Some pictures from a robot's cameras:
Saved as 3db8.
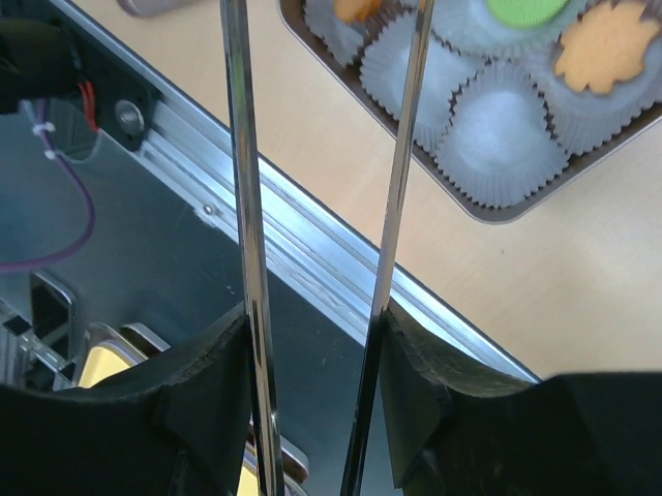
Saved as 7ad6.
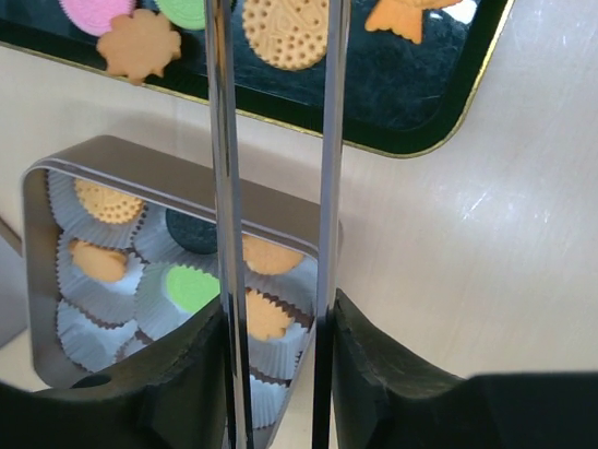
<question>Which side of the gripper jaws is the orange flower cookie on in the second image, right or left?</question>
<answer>Left.</answer>
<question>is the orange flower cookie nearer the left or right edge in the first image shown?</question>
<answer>Right.</answer>
